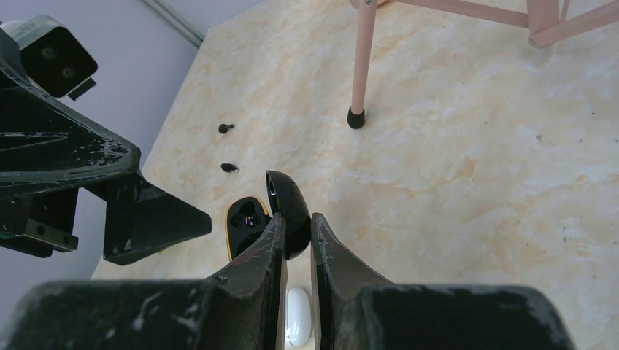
**Say which is more distant from the camera: the spot at x=431, y=159 or the spot at x=46, y=87.**
The spot at x=431, y=159.

**What's the camera-distance offset of the spot at x=361, y=95 beyond the spot at x=481, y=291? In m, please.**
Around 0.291 metres.

**what is distance of the spot at x=262, y=174 to the camera
In m, please.**
Around 0.443 metres.

**Compare the depth of the spot at x=604, y=325 and the marbled table at pixel x=474, y=182; which is closer to the camera?**
The spot at x=604, y=325.

**Please report the distance between the lens and the spot at x=218, y=165. In m, please.**
Around 0.521 metres.

**I need the actual distance from the marbled table at pixel x=474, y=182 to the spot at x=262, y=174, not the on-screen one. In m, please.**
Around 0.271 metres.

